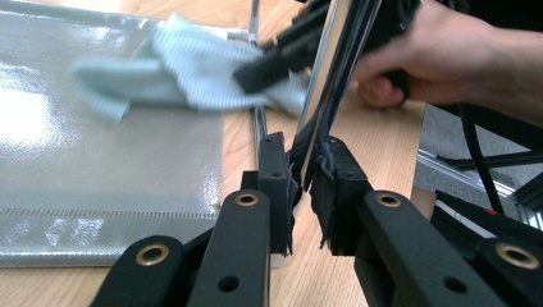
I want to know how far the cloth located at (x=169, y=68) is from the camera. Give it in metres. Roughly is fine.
Depth: 0.19 m.
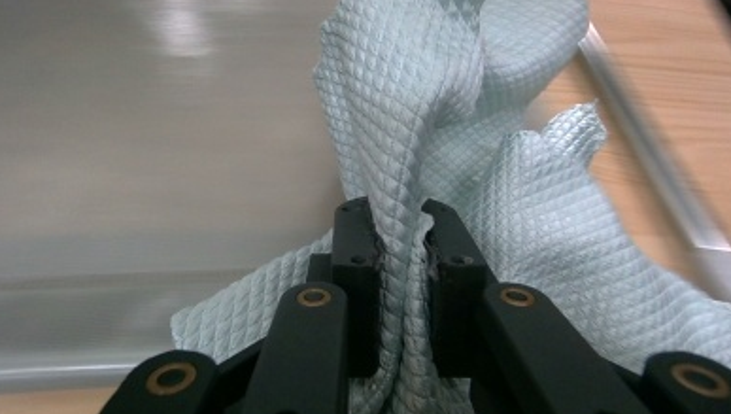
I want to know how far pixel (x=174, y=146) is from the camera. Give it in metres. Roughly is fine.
Depth: 0.14 m.
